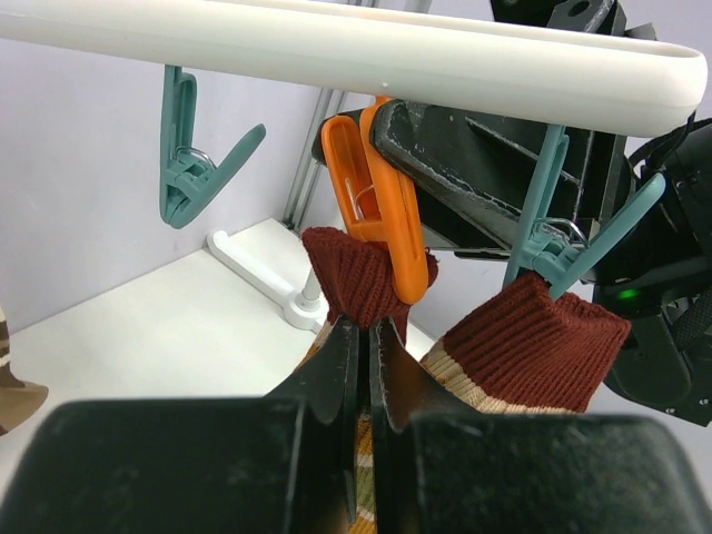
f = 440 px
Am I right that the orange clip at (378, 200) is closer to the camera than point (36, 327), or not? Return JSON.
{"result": true}
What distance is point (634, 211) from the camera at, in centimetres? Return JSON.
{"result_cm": 11.4}
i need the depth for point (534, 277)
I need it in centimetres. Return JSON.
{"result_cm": 12.7}
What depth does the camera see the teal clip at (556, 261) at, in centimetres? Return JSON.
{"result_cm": 12.4}
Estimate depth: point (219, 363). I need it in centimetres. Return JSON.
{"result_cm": 52.6}
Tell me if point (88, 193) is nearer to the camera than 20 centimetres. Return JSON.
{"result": false}
